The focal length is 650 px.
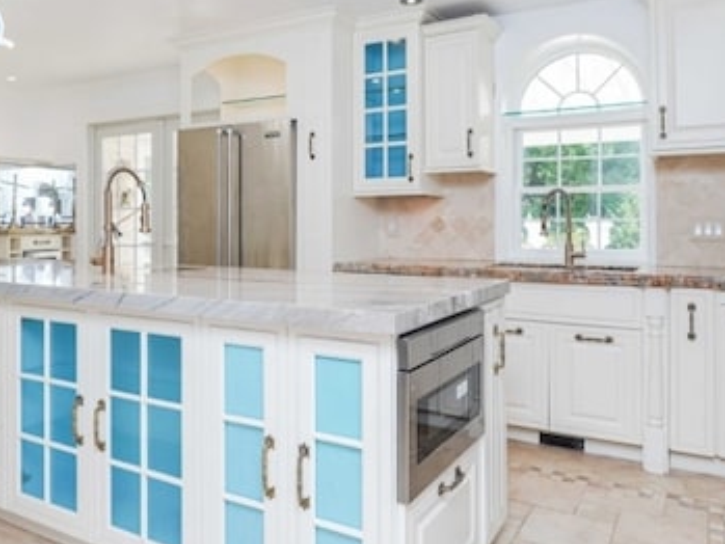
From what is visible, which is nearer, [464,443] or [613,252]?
[464,443]

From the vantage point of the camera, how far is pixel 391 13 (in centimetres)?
397

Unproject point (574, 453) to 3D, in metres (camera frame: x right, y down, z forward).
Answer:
(1.06, 0.91, 3.49)

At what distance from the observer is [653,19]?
3.39m

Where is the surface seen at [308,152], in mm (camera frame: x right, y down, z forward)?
(-347, -761, 4069)

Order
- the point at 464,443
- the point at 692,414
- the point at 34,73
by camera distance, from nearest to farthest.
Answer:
the point at 464,443
the point at 692,414
the point at 34,73

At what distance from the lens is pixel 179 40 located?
445 cm

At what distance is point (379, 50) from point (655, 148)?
5.73 ft

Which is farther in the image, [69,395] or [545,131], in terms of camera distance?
[545,131]

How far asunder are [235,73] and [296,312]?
3573 millimetres

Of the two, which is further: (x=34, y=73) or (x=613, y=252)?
(x=34, y=73)

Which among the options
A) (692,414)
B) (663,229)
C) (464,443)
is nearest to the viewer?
(464,443)

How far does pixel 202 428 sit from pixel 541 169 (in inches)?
114

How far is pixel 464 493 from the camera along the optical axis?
2.15 meters

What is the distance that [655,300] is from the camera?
3192mm

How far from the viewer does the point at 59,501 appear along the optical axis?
2.33 m

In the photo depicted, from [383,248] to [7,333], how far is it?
8.92 feet

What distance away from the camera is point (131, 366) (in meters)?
2.10

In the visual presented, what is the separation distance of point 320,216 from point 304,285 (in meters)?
1.93

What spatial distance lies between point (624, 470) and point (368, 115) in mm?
2468

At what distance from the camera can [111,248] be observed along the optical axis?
2.74 m

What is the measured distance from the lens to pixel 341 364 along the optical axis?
1734 millimetres

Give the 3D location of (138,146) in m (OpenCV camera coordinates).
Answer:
(-2.05, -1.15, 5.76)
